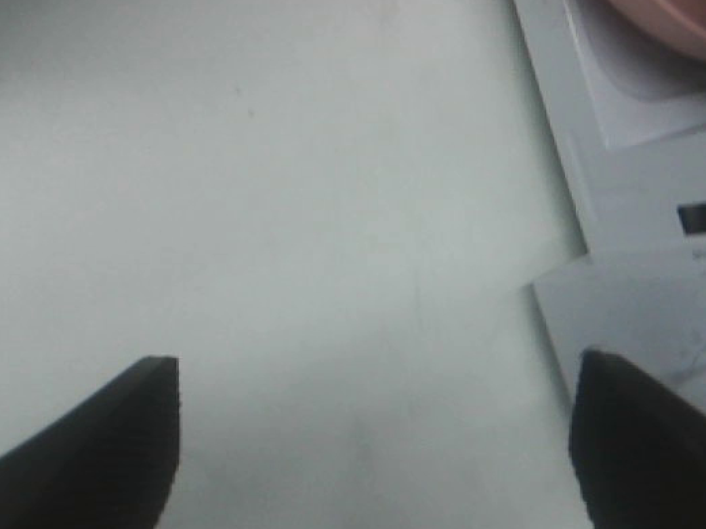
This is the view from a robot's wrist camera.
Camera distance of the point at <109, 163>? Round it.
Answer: I'd estimate 9in.
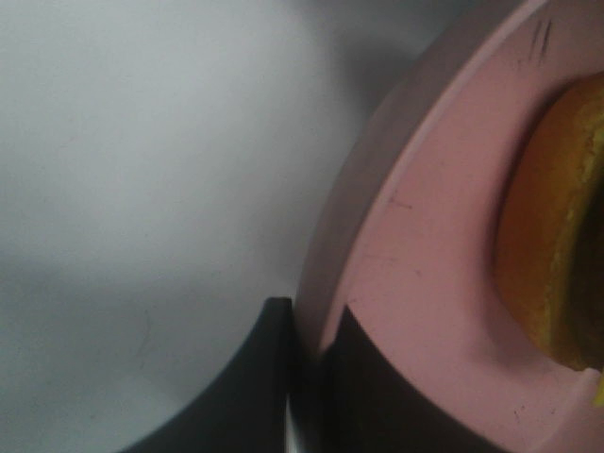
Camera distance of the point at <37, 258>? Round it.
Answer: I'd estimate 6in.
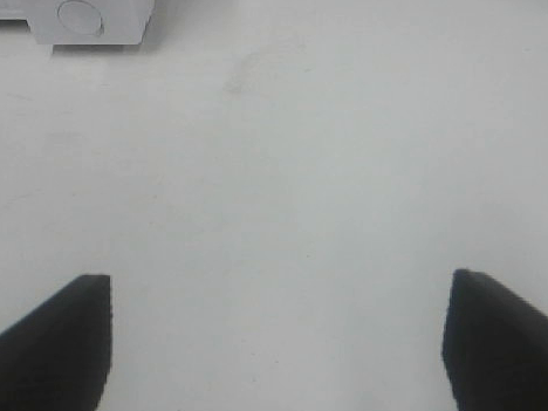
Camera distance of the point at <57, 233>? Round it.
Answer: I'd estimate 16in.
